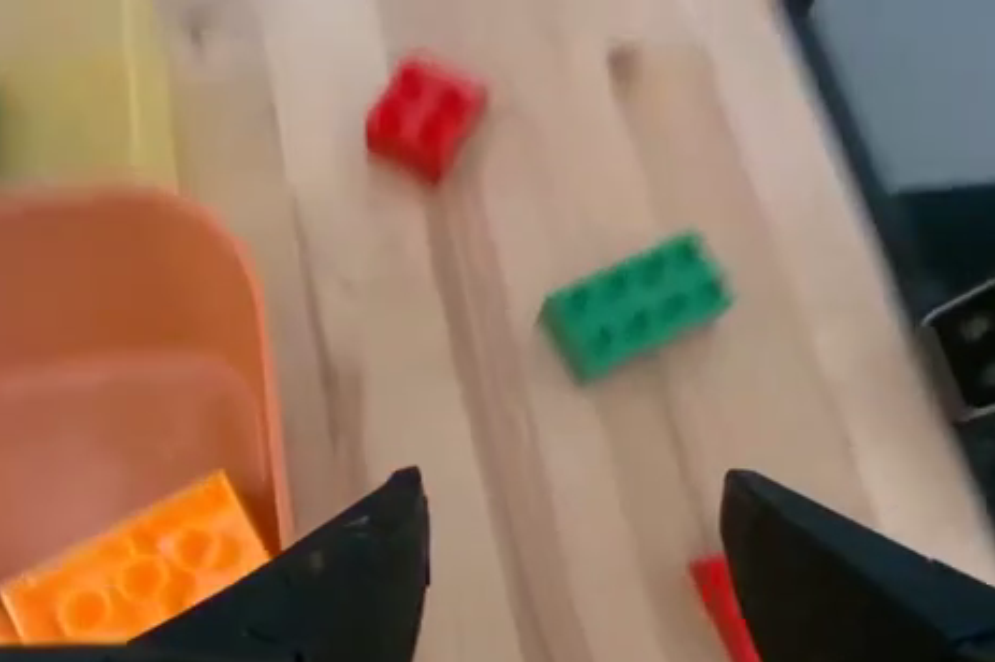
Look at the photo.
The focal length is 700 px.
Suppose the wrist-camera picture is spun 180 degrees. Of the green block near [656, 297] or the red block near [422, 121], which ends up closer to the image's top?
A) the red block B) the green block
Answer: B
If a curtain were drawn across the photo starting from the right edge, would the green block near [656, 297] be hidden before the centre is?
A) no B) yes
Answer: B
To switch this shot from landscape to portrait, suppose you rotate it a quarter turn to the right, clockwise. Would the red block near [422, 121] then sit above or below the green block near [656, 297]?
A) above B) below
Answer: A
